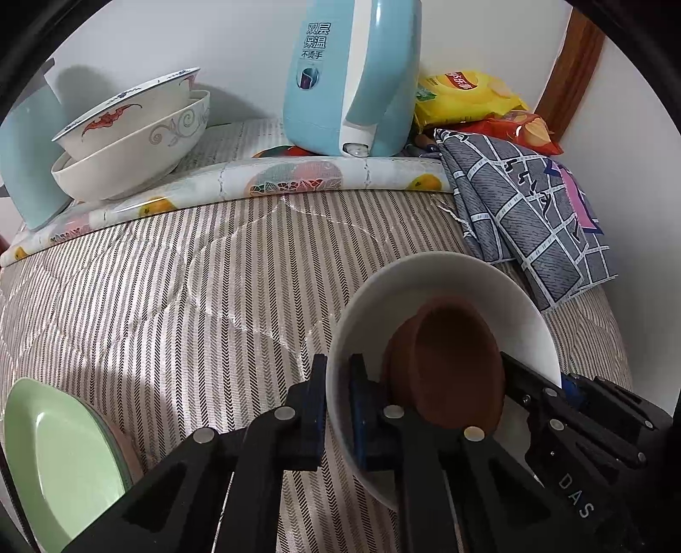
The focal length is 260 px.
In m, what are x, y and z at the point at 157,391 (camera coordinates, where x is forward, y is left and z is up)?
(0.124, 0.110, -0.059)

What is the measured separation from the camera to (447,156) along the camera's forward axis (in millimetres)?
203

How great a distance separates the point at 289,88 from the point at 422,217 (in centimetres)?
19.1

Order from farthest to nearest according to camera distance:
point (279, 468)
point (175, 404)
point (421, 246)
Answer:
1. point (421, 246)
2. point (175, 404)
3. point (279, 468)

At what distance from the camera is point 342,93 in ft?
0.576

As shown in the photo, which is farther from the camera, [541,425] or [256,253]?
[256,253]

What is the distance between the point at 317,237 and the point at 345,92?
13.4 centimetres

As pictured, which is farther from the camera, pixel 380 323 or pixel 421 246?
pixel 421 246

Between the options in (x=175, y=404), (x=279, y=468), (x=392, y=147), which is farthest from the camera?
(x=392, y=147)

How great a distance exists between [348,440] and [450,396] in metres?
0.062

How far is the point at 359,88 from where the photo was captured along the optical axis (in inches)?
5.57

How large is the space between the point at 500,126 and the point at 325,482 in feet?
1.332

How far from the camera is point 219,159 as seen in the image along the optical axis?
23.7 centimetres

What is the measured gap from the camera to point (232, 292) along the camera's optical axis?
16.4 cm

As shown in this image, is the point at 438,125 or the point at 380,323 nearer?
the point at 380,323

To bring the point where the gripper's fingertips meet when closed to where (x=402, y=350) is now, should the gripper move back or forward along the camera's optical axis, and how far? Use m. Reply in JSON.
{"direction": "back", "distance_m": 0.031}

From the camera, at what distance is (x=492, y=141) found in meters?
0.197

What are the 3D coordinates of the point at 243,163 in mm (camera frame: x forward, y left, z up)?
(202, 84, 119)

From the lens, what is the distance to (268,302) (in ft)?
0.539

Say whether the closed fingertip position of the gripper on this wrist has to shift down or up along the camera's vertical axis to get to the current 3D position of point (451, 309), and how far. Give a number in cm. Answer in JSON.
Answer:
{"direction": "up", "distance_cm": 2.8}

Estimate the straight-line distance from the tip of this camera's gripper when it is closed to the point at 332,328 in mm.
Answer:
34

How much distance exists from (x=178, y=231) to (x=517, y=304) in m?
0.248

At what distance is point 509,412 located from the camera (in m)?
0.116

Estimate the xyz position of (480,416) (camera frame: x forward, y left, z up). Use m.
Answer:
(0.106, -0.071, -0.060)

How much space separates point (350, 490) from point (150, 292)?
18.4 centimetres

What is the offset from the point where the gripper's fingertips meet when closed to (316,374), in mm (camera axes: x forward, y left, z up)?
(-34, 8, 4)

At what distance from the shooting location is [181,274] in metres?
0.167
